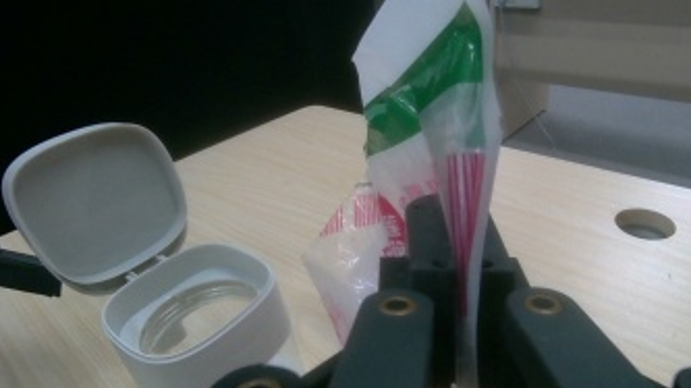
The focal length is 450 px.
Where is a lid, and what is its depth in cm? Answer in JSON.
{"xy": [94, 194], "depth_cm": 22.5}
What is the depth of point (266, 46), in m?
1.051
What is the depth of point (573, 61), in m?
1.564
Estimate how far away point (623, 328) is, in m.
0.310
